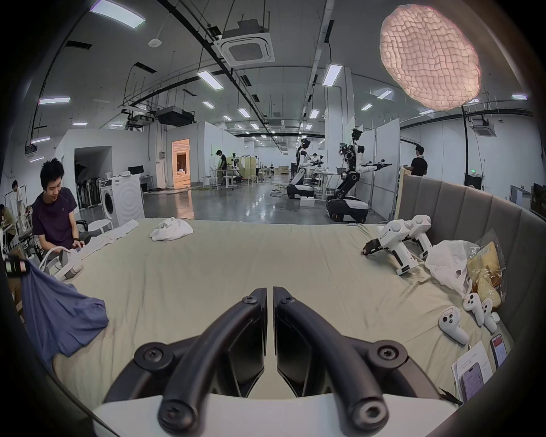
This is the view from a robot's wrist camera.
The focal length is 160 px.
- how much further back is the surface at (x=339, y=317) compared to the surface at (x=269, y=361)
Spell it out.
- ten centimetres
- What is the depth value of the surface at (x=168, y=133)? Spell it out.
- five hundred eighty-nine centimetres
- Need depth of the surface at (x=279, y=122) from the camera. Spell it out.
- six hundred seventy-four centimetres
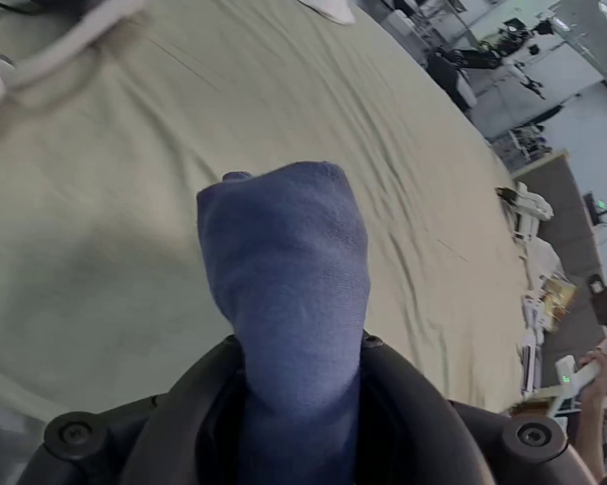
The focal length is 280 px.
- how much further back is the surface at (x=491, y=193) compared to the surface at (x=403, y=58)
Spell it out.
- twelve centimetres
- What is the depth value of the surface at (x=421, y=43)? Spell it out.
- two hundred ninety-four centimetres
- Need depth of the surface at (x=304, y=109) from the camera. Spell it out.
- thirty-seven centimetres
